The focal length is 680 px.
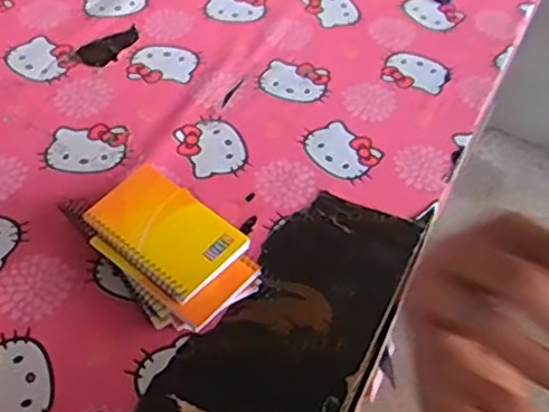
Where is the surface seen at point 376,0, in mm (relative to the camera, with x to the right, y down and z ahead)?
(149, -300, 991)

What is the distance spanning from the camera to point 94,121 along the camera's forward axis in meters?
0.75

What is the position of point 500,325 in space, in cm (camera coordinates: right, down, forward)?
(9.6, 5.1, 28.8)

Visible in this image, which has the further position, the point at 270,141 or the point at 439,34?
the point at 439,34

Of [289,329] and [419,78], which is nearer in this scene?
[289,329]

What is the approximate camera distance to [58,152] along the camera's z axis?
0.71 meters

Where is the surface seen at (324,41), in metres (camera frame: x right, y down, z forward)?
(0.066, -0.216, 0.892)

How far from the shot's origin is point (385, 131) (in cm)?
78.2

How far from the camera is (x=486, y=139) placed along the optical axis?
2.34 m

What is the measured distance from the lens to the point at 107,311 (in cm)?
58.6

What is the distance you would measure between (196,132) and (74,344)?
0.28 meters

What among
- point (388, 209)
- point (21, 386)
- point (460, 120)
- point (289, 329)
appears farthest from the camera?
point (460, 120)

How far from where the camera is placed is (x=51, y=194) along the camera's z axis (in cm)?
67.2

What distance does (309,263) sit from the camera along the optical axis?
0.64 metres

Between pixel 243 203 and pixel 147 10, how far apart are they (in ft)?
1.15

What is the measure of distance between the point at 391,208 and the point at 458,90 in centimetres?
24.6

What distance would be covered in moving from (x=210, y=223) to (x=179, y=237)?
0.03 metres

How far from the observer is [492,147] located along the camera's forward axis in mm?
2338

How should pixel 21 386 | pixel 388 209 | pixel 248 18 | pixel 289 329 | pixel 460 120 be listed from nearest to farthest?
pixel 21 386
pixel 289 329
pixel 388 209
pixel 460 120
pixel 248 18

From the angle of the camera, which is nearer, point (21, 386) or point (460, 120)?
point (21, 386)

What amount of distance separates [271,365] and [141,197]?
0.19m

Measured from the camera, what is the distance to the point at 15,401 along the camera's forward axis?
0.53 metres

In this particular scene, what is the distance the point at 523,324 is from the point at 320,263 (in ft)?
1.20
